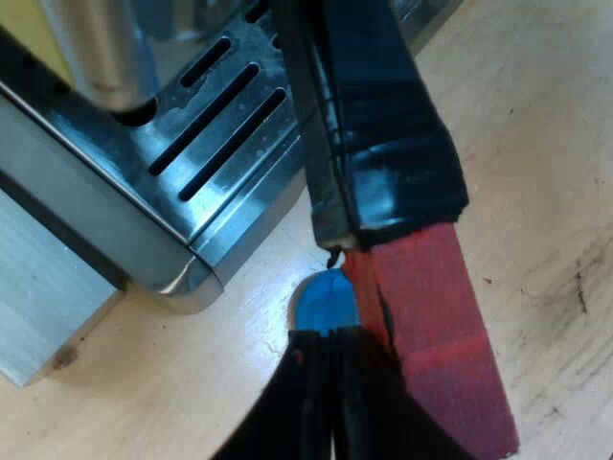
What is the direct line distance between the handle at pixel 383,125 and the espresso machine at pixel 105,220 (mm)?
Straight line: 153 mm.
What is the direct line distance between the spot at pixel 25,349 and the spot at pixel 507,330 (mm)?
Straight line: 244 mm.
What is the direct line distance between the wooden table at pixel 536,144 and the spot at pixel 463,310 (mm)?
Straight line: 269 mm.
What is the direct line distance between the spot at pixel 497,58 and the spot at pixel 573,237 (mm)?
Straight line: 116 mm.
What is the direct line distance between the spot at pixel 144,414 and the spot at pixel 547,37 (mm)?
Straight line: 320 mm.
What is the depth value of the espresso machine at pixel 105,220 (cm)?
The espresso machine at pixel 105,220 sits about 23.1 cm away.
